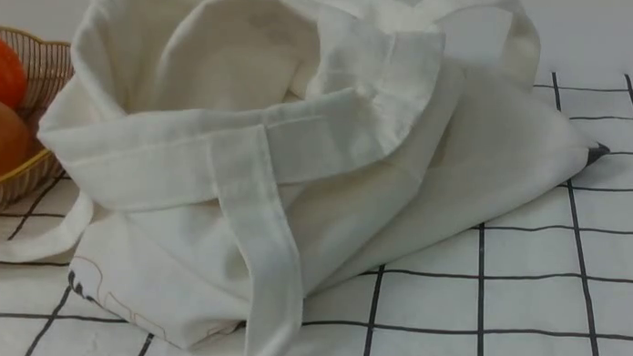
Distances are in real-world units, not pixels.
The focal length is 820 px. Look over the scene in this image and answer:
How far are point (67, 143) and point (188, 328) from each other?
9.2cm

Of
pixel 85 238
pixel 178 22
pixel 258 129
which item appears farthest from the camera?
pixel 178 22

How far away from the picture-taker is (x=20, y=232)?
0.445 metres

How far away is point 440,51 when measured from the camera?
41.0 centimetres

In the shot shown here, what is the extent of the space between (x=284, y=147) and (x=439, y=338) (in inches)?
4.17

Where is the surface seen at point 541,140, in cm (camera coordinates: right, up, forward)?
(12.4, 2.1, 45.1)

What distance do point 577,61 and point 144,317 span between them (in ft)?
1.210

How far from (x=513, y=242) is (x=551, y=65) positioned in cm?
21.8

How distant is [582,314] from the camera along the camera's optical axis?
1.172 feet

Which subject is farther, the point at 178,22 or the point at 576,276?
the point at 178,22

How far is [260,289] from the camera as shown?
334mm

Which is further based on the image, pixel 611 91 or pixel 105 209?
pixel 611 91

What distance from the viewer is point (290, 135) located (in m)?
0.343

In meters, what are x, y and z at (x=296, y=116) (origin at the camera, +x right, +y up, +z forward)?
(-0.008, 0.025, 0.346)

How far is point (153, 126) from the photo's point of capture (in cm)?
34.0

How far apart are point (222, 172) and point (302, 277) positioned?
0.057 meters

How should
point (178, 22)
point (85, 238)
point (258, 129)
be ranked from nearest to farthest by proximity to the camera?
point (258, 129), point (85, 238), point (178, 22)

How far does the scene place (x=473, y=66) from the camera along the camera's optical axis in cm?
45.8

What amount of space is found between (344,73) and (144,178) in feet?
0.372

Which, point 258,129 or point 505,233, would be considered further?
point 505,233

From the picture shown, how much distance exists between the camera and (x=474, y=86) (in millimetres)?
448

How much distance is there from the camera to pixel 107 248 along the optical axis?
37.1 cm

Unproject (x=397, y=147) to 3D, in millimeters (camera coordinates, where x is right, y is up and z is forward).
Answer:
(37, 14, 377)
